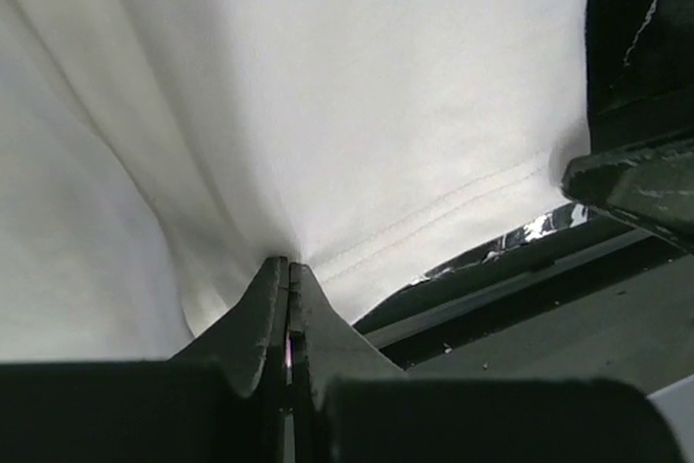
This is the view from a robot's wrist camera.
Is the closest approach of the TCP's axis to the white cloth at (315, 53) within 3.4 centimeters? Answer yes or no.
no

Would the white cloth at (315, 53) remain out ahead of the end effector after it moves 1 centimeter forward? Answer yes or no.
yes

